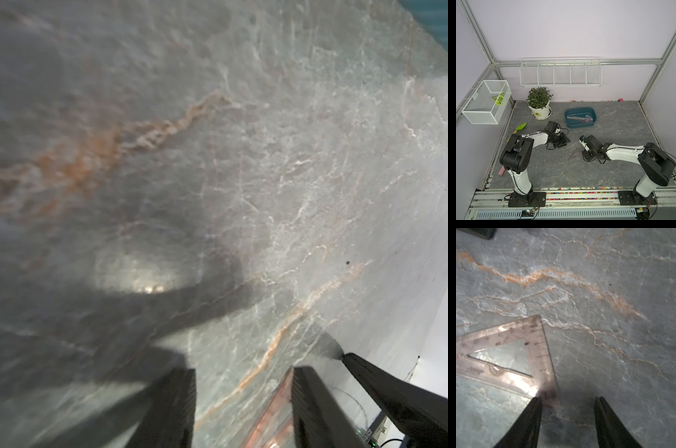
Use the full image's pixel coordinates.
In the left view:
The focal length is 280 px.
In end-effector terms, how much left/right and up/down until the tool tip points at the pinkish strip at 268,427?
Right 17 mm, then down 82 mm
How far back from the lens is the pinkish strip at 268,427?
About 160 mm
